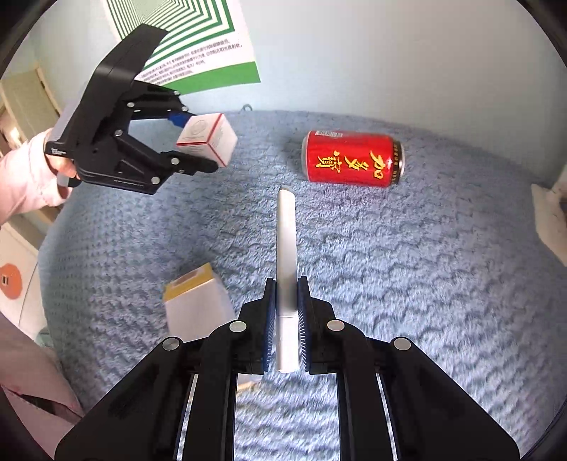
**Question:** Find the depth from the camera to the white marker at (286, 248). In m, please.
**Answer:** 0.136

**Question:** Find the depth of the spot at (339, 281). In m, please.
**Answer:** 0.195

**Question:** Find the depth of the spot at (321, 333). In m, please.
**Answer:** 0.073

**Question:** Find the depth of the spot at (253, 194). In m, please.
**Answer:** 0.278

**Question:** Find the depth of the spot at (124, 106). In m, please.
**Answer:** 0.137

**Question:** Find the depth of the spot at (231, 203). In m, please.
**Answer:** 0.279

